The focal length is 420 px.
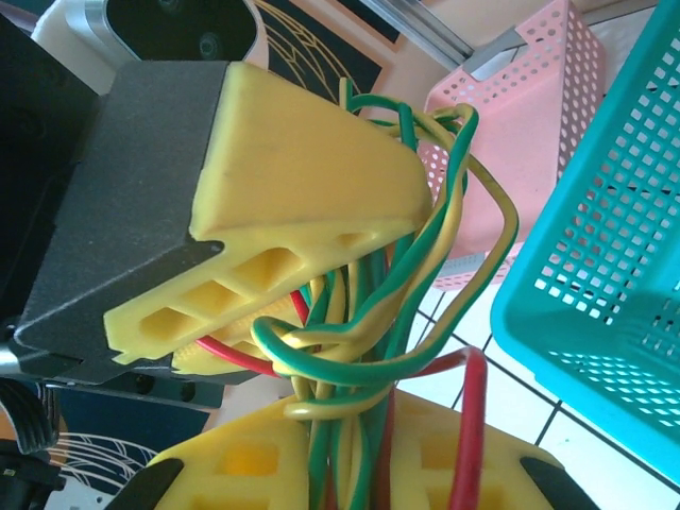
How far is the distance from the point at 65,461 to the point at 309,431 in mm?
837

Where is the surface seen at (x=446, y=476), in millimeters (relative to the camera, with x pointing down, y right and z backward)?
(31, 15, -59)

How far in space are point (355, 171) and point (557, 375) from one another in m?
0.240

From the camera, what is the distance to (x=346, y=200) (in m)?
0.068

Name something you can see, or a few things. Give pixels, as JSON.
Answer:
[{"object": "red wire", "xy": [468, 426]}, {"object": "cables", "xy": [367, 320]}]

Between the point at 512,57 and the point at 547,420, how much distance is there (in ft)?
1.334

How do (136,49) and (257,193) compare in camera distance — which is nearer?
(257,193)

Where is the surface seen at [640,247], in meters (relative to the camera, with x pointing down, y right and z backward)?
(-0.009, 0.230, -0.318)

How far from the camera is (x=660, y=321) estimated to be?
309 mm

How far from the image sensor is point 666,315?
0.307m

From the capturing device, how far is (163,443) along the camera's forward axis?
0.757 meters

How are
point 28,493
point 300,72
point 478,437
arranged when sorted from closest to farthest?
1. point 478,437
2. point 28,493
3. point 300,72

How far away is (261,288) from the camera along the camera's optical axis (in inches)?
2.82

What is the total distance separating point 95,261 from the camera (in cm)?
6.5

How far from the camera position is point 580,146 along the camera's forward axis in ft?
1.006

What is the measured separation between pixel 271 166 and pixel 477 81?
55.9 cm

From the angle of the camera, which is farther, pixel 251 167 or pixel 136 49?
pixel 136 49

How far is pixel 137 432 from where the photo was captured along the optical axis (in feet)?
2.421
